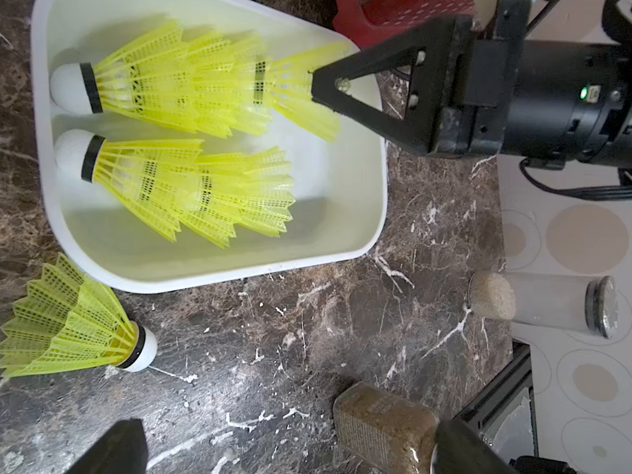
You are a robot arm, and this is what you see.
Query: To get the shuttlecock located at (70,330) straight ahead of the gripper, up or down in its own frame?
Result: Down.
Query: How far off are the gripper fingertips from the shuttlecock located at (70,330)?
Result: 0.130m.
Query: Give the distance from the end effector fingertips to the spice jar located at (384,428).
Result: 0.250m.
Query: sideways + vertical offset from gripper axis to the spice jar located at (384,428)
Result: 0.083m right and 0.189m down.
